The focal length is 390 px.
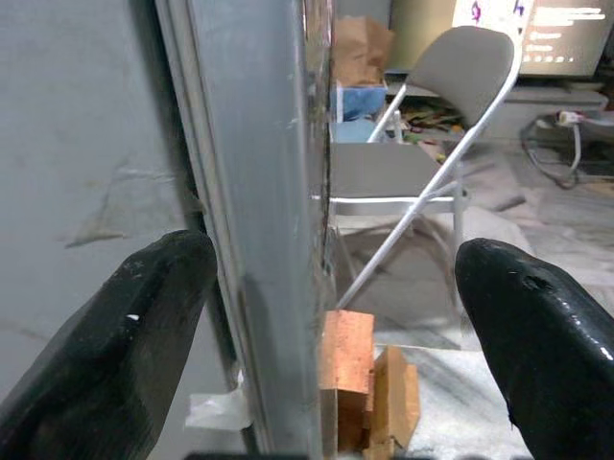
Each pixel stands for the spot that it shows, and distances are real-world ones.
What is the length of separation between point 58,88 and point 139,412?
3.81 inches

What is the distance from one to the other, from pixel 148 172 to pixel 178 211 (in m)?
0.017

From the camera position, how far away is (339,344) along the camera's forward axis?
0.809 metres

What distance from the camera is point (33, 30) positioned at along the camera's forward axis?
0.104m

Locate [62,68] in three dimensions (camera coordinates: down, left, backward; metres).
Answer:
(-0.045, 0.070, -0.110)

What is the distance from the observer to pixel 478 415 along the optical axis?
2.812 ft

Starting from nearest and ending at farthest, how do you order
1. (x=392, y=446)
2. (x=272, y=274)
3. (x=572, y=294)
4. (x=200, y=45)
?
(x=572, y=294), (x=200, y=45), (x=272, y=274), (x=392, y=446)

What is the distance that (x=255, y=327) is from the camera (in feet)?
0.576

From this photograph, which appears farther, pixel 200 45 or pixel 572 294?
pixel 200 45

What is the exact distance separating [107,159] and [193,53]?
0.151 feet

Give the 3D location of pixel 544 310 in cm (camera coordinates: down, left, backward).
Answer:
(1.4, -4.1, -6.8)

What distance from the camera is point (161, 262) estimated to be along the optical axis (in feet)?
0.249

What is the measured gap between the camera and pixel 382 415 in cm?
80.8

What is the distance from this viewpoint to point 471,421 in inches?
33.37

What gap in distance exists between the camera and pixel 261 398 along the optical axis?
20.7 centimetres

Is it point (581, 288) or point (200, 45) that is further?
point (200, 45)

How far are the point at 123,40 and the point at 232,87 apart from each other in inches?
1.28

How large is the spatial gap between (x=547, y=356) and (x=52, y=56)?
13.9 cm

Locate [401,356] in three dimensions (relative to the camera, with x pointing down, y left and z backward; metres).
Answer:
(0.306, -0.216, -0.925)

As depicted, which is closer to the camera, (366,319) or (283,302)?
(283,302)

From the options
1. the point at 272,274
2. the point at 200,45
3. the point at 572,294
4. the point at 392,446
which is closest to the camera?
the point at 572,294

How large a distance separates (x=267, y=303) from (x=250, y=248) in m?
0.031

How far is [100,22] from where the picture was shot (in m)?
0.107
